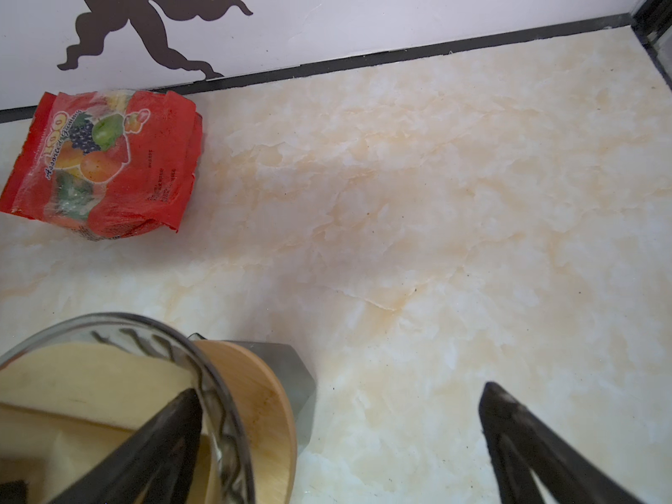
**Question:** Work out which of the point at 401,226 and the point at 276,27 is closer to the camera.
**Answer:** The point at 401,226.

**Question:** Distance of the counter located at 493,196 from the lens?
**Answer:** About 0.267 metres.

**Question:** please estimate depth for the point at 199,309
**Answer:** About 0.265 metres.

**Question:** does the point at 300,330 exceed 0.57 metres in distance from the camera
Reply YES or NO.
**Answer:** NO.

